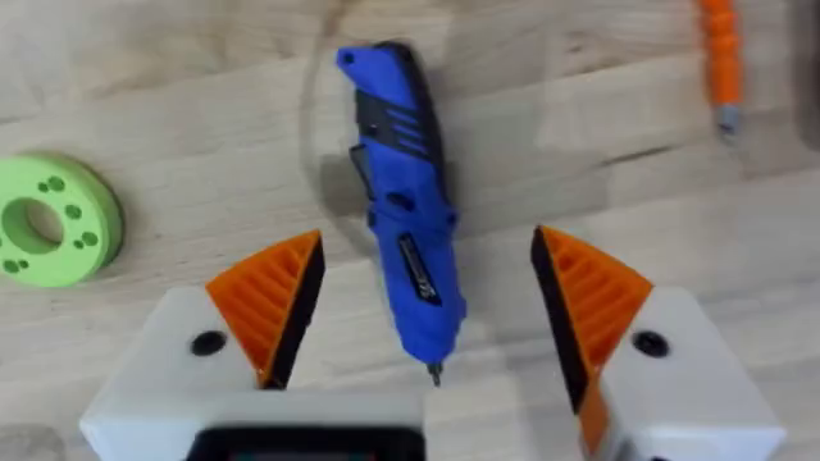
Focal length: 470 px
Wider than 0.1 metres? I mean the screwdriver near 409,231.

No.

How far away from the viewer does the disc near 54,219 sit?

0.311 metres.

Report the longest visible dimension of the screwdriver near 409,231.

0.218 metres.

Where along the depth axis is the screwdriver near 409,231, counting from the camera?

0.277 metres.

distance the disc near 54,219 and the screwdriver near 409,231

0.238 metres.

